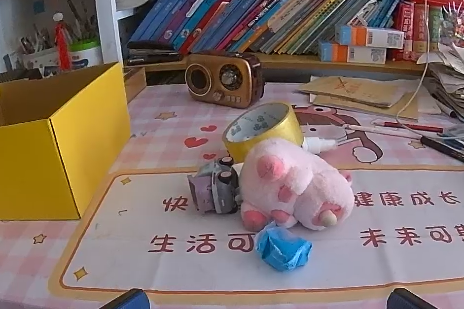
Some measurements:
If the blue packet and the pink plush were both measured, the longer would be the pink plush.
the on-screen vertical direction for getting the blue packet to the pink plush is up
